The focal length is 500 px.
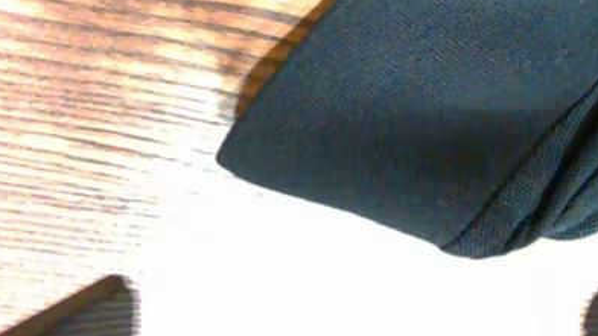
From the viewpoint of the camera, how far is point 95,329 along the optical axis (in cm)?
8.9

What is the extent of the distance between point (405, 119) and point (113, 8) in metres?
0.080

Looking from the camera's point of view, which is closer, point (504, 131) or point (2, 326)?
point (504, 131)

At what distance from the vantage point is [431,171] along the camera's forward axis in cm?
14.0

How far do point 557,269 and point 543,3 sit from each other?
91 mm

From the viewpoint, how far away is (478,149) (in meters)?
0.137

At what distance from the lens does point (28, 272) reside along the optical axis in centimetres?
17.0

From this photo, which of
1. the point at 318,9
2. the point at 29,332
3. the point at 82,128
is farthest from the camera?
the point at 82,128

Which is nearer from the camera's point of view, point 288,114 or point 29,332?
point 29,332

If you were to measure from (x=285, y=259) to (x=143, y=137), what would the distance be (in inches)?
2.25

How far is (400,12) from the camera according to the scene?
121 millimetres

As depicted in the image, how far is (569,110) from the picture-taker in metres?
0.130

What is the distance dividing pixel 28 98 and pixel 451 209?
12.1 centimetres

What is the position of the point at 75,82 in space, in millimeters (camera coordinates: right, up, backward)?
(-58, 23, -136)

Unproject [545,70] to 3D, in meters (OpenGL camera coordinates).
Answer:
(0.067, 0.026, -0.125)

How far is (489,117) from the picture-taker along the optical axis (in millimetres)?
133

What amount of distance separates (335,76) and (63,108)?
0.242 ft

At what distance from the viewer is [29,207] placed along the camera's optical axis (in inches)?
6.20

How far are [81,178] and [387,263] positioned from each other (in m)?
0.096

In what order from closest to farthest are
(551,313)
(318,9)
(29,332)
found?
(29,332), (318,9), (551,313)

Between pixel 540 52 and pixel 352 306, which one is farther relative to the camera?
pixel 352 306

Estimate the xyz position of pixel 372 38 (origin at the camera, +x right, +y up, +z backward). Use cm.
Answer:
(1.9, 3.3, -12.5)

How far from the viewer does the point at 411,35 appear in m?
0.124
